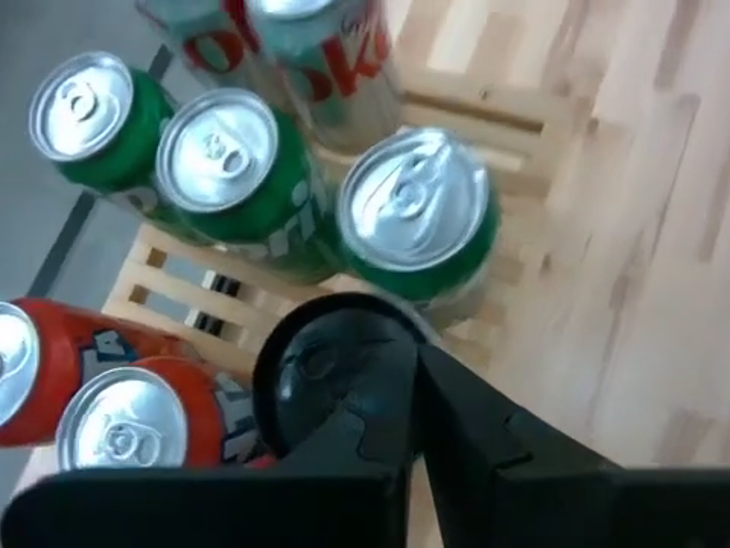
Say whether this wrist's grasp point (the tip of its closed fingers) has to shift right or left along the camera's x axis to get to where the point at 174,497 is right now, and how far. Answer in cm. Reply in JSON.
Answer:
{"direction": "left", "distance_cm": 2.5}

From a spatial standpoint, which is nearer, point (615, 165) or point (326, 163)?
point (326, 163)

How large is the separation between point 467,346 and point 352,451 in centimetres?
22.8

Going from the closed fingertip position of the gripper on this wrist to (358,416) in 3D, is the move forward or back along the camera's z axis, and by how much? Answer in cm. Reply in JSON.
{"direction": "back", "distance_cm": 3.9}

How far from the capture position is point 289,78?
0.245m

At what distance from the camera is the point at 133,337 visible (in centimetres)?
25.0

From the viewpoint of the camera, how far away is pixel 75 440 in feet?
0.597

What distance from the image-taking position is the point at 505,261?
0.945 feet

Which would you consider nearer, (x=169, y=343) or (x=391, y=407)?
(x=391, y=407)

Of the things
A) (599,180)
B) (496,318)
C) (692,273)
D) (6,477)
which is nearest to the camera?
(496,318)

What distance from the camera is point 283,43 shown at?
22.2 cm

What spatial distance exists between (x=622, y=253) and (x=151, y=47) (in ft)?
5.824

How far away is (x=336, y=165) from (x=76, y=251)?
5.051 ft

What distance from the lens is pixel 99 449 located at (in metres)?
0.178

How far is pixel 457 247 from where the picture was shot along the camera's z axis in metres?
0.172

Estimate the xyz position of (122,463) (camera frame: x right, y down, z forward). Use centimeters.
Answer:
(-8.7, 6.8, 17.5)

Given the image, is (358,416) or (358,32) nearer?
(358,416)

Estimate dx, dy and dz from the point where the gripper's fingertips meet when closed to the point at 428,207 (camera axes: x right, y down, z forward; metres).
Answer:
(0.011, -0.043, 0.066)

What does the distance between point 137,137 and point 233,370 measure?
145 mm

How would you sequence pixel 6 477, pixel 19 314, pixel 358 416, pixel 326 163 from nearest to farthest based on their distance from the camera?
pixel 358 416, pixel 19 314, pixel 326 163, pixel 6 477

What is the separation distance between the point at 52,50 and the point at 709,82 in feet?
6.830

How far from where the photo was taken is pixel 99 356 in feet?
0.714

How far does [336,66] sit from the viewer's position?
233 millimetres

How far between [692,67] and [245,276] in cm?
45.9

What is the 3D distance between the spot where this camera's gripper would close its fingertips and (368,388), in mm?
30

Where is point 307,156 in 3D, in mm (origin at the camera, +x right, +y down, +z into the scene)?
(-24, -50, 212)

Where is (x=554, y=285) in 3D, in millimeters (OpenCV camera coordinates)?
(170, 10, 440)
